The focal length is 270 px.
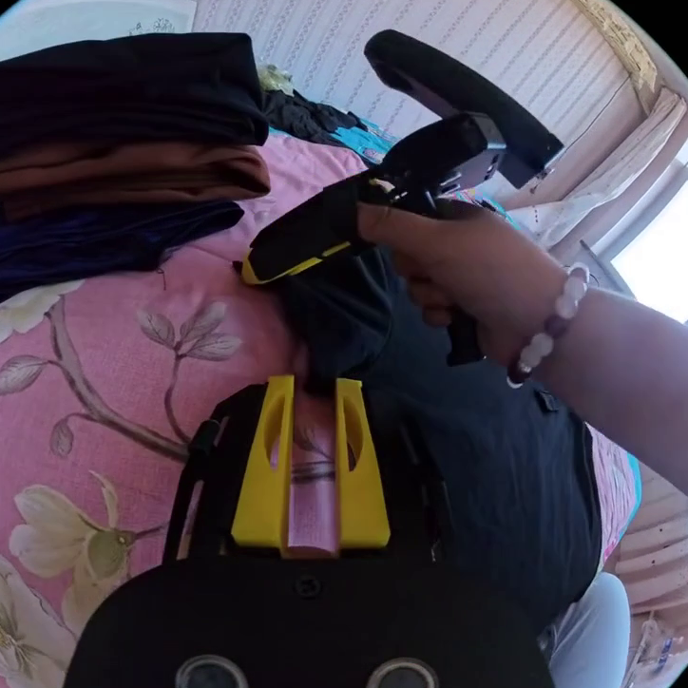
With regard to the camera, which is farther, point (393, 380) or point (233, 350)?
point (393, 380)

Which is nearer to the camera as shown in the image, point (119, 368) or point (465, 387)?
point (119, 368)

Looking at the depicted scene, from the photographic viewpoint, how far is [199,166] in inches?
6.53

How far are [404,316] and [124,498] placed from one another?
233 millimetres

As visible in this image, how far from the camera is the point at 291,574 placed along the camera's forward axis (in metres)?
0.042

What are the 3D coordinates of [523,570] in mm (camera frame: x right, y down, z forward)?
(169, 192, 152)

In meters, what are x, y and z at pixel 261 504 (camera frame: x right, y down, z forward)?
(-0.022, 0.043, 0.061)

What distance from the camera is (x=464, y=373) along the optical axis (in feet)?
0.774

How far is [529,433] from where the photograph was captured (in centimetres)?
24.8

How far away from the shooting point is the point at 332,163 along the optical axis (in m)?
0.407

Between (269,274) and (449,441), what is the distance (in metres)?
0.170

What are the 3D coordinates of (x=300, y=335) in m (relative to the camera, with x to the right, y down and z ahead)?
(-0.028, -0.005, 0.173)

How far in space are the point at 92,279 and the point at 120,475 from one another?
129 millimetres

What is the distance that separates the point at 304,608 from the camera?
3.5 cm

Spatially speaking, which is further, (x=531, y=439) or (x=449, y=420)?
(x=531, y=439)

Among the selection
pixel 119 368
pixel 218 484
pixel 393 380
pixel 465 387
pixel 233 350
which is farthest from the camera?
pixel 465 387

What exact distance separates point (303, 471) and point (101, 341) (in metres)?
0.131

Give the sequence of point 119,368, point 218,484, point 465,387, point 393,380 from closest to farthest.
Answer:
1. point 218,484
2. point 119,368
3. point 393,380
4. point 465,387

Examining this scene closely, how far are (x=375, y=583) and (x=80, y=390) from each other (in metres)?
0.146

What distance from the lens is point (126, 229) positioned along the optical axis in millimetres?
145

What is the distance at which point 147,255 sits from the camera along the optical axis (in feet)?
0.481

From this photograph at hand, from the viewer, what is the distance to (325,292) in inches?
7.40

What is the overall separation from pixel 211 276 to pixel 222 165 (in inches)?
3.98
